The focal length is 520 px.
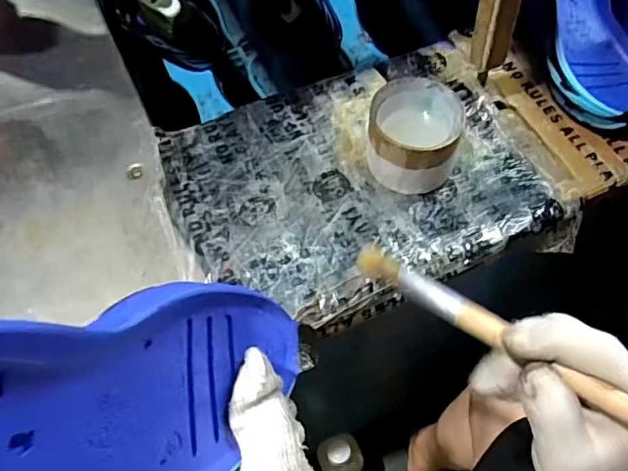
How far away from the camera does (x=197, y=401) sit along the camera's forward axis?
0.22 meters

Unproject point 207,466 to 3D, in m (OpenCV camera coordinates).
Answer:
(-0.045, 0.098, 0.217)

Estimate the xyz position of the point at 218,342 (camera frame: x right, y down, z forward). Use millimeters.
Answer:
(-42, 50, 240)

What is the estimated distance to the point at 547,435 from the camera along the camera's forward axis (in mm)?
210

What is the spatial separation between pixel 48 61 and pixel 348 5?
32.3 centimetres

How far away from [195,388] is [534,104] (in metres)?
0.43

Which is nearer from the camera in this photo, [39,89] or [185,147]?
[185,147]

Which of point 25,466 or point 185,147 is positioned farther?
point 185,147

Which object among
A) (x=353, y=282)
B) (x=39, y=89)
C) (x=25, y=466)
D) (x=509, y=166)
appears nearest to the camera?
(x=25, y=466)

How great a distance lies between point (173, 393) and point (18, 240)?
325 millimetres

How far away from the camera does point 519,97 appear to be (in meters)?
0.50

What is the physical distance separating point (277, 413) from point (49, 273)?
293 mm

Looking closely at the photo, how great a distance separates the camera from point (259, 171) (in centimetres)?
48.6

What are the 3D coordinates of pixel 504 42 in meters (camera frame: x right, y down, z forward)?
(0.162, -0.160, 0.450)

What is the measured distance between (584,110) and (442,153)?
16.0 centimetres

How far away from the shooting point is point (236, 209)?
467 millimetres

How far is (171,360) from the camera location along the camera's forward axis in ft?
0.70

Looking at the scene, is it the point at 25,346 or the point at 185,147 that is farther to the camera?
the point at 185,147

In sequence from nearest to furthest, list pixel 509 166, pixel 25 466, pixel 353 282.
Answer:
pixel 25 466 < pixel 353 282 < pixel 509 166

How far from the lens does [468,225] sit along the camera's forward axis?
43.6 cm

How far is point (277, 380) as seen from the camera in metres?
0.24

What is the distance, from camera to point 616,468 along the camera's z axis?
212 millimetres

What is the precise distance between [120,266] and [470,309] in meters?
0.31
